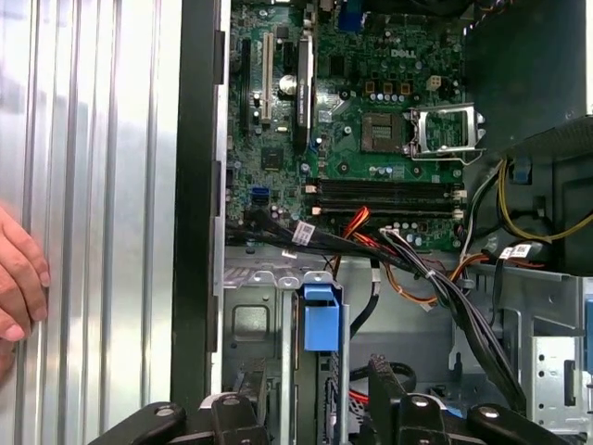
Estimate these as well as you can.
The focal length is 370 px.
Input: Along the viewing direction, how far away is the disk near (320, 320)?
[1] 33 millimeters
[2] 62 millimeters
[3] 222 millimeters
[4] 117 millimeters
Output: 3
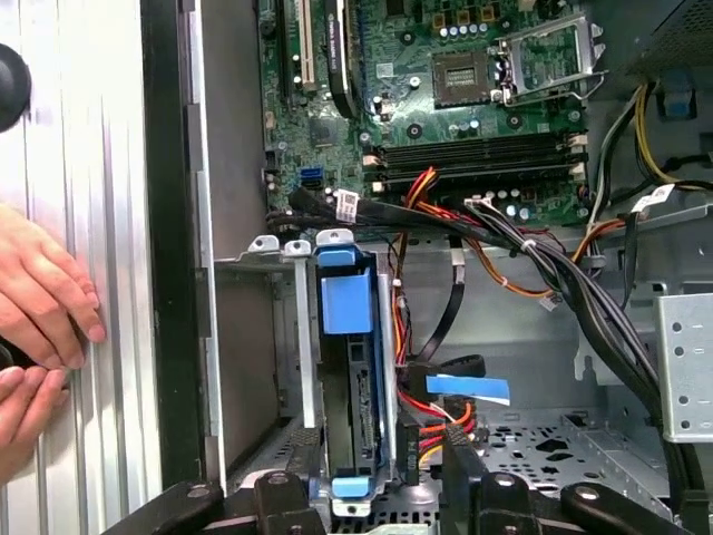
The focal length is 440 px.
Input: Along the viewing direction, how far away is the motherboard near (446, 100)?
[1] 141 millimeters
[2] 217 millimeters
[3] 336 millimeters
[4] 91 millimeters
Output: 3
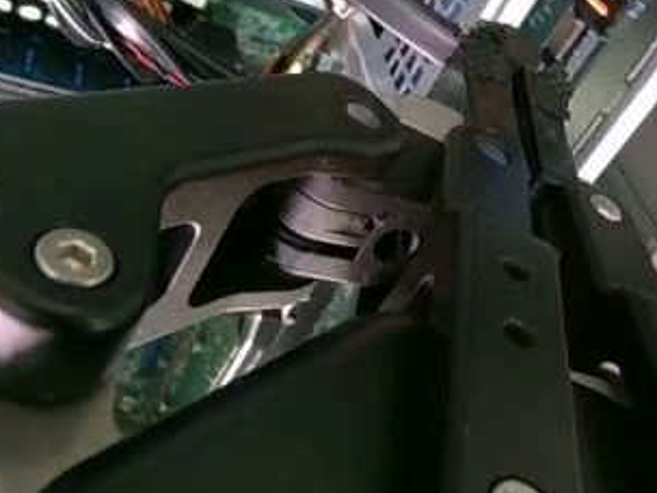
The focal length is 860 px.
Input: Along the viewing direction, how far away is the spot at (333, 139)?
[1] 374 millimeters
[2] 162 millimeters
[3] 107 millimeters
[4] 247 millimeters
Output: 3
